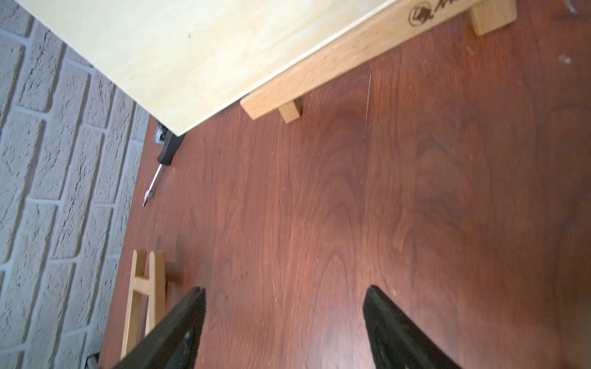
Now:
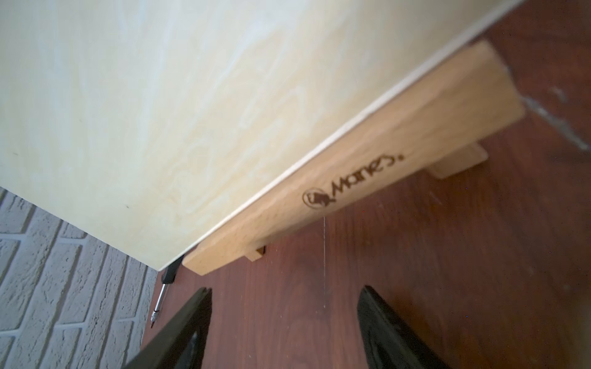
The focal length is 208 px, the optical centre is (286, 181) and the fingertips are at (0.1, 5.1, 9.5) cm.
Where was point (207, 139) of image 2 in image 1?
out of view
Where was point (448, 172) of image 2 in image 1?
[486, 28]
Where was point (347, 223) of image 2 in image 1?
[392, 76]
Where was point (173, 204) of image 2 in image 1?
[249, 36]
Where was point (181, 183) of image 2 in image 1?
[275, 6]
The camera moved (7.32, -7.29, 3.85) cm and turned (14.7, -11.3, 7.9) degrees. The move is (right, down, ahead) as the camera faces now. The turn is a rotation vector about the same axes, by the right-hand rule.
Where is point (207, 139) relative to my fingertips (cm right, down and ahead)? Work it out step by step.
In image 1: out of view, so can't triangulate
Depth by eye ~ 8.6 cm
Right of the camera = (x - centre x) * depth / focal length = (207 - 286) * 8.6 / 208 = -3.3 cm
Down from the camera = (y - centre y) * depth / focal length = (139 - 181) * 8.6 / 208 = -1.7 cm
Offset = (right, down, depth) - fingertips = (-3.3, -1.7, 8.6) - (0.1, 5.1, 9.5) = (-3.4, -6.8, -0.9) cm
Between the fingers? no
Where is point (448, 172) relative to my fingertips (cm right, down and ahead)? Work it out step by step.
In image 1: (486, 28)
Lens distortion: small
Without the rotation = (486, 28) rotated by (-14.7, 11.3, -7.9) degrees = (513, 48)
Parallax in y = 48 - 172 = -124 px
Pixels from centre = 48 - 181 = -133 px
Depth = (focal length * move down - pixels from centre * move ahead) / parallax = (208 * (-7.29) - (-133) * 3.85) / (-124) = (-1516.32 - (-512.05)) / (-124) = -1004.27 / (-124) = 8.1 cm
Right of the camera = (x - centre x) * depth / focal length = (448 - 286) * 8.1 / 208 = 6.3 cm
Down from the camera = (y - centre y) * depth / focal length = (172 - 181) * 8.1 / 208 = -0.4 cm
Offset = (right, down, depth) - fingertips = (6.3, -0.4, 8.1) - (0.1, 5.1, 9.5) = (6.2, -5.5, -1.4) cm
Between the fingers? no
